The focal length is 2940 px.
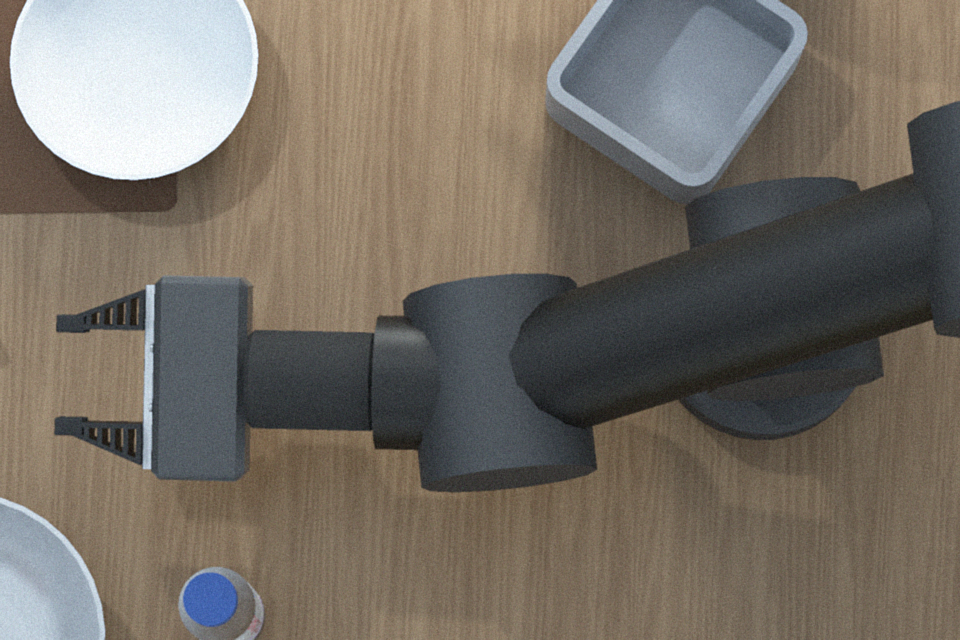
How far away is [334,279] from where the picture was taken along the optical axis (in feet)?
5.973

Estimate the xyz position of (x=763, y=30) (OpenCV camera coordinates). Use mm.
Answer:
(178, -181, 1841)

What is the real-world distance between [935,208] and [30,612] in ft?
2.047

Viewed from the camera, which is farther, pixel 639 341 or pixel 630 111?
pixel 630 111

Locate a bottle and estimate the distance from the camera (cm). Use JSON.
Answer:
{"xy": [221, 606], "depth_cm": 165.5}

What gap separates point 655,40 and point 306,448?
13.24 inches

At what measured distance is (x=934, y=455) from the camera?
5.906 feet

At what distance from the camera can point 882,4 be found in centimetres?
185.0

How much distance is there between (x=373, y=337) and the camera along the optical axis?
1.672 m

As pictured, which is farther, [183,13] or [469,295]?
[183,13]

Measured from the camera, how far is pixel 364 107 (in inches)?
72.43

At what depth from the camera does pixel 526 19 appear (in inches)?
72.81

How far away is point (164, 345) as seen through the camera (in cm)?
166.9

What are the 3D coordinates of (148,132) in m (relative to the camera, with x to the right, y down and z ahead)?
(-0.207, -0.117, 1.832)

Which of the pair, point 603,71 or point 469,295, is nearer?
point 469,295

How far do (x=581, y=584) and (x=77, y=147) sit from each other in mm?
411

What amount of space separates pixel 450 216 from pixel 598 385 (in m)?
0.254

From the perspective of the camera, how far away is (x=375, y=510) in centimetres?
179.5
